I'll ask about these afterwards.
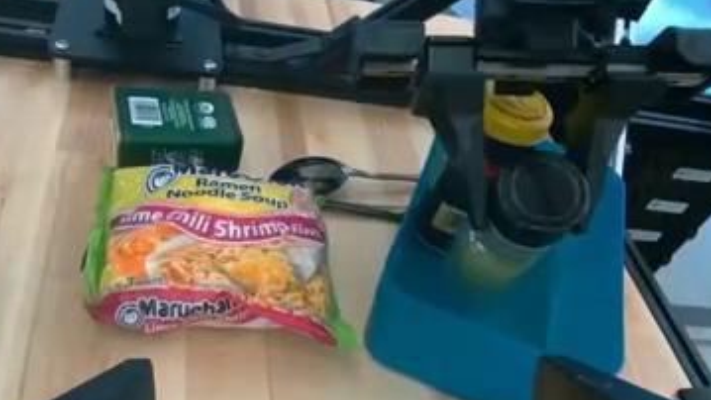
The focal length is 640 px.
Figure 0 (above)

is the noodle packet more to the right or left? Left
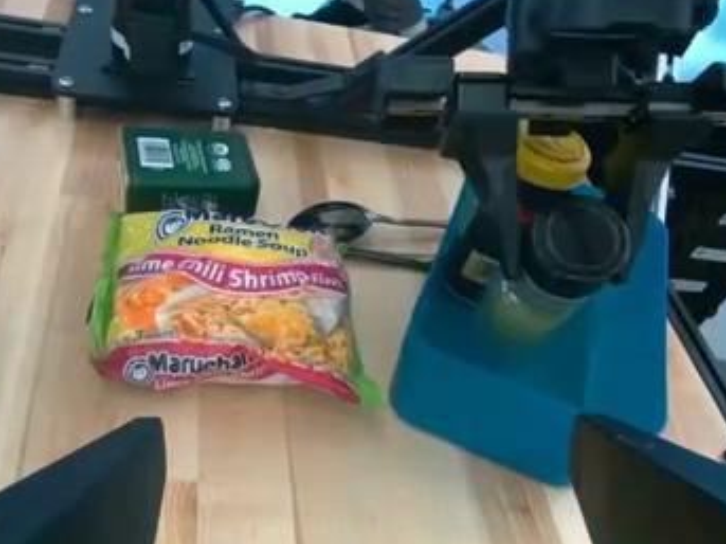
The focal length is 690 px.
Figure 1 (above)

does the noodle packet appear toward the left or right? Left
